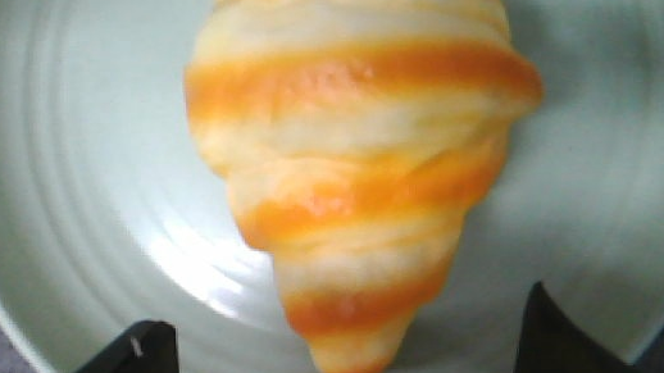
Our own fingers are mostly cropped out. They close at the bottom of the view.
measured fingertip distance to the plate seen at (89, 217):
9.8 centimetres
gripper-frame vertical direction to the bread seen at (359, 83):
up
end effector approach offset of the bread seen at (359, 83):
2.8 centimetres
